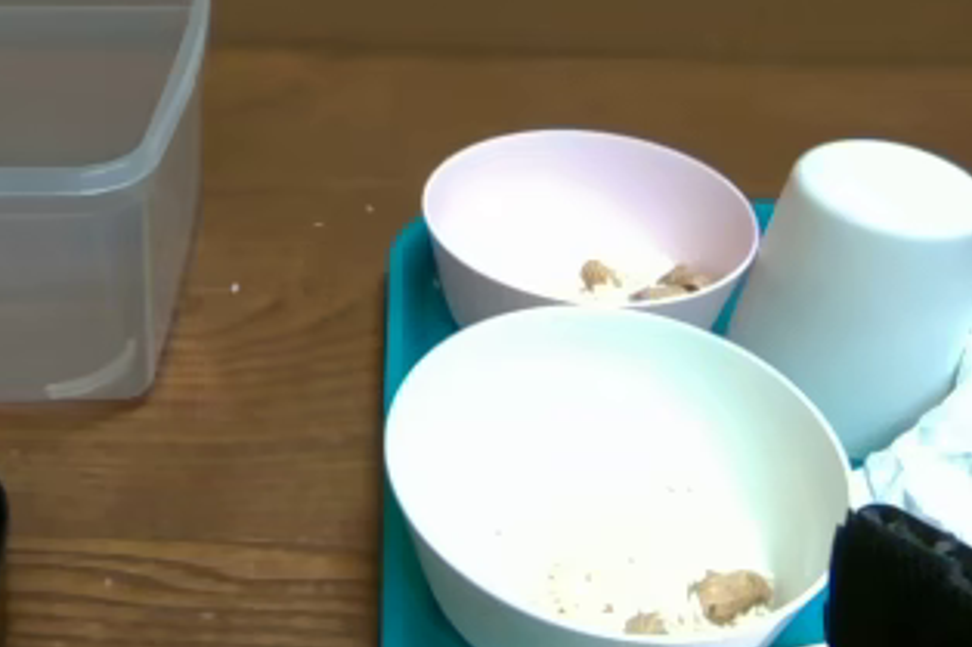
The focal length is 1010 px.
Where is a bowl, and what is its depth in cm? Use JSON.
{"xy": [577, 413], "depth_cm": 30.3}
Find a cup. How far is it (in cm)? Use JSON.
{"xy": [859, 298], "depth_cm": 30.2}
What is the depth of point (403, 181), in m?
0.484
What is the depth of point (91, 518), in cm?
30.7
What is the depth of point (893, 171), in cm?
31.0
